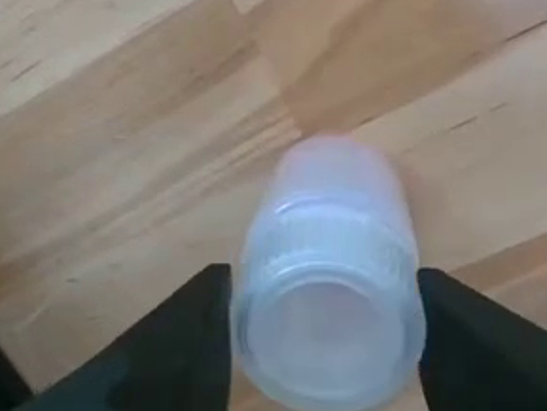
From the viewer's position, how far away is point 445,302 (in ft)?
0.297

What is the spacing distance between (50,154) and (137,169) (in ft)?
0.076

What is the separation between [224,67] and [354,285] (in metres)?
0.069

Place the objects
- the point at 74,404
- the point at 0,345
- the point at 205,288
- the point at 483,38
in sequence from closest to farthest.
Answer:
the point at 74,404
the point at 205,288
the point at 483,38
the point at 0,345

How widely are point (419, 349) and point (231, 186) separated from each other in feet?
0.232

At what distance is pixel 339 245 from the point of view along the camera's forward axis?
9.9 cm

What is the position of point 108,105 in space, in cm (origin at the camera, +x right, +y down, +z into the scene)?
(-4.1, -2.5, 15.0)

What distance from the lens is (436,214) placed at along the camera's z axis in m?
0.151

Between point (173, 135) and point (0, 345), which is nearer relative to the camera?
point (173, 135)

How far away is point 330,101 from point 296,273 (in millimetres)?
59

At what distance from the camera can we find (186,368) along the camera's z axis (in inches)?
2.72

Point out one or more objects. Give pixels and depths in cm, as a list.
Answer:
- small pale medicine bottle (328, 283): 9.7 cm

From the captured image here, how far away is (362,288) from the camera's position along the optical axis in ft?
0.314

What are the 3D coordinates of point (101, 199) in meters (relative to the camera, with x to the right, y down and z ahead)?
(-0.045, -0.002, 0.160)

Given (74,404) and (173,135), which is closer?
(74,404)

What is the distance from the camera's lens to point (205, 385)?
8.0cm

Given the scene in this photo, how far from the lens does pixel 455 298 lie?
0.299ft

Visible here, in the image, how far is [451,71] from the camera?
0.450 ft
